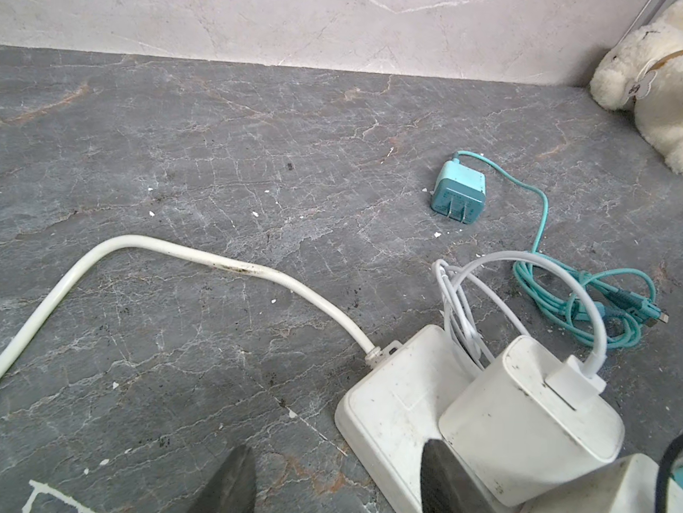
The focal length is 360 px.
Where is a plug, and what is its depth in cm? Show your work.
Location: (457, 198)
Edge pixels: (436, 181), (485, 201)
Apparent size = √((485 − 436)² + (201 − 181)²) = 53 px
Real size ≈ 4.4 cm
Distance from the camera = focal length × real size / apparent size = 360 × 4.4 / 53 = 29.9 cm
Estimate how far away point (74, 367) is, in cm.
18.7
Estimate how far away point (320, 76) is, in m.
0.427
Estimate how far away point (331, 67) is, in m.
0.465
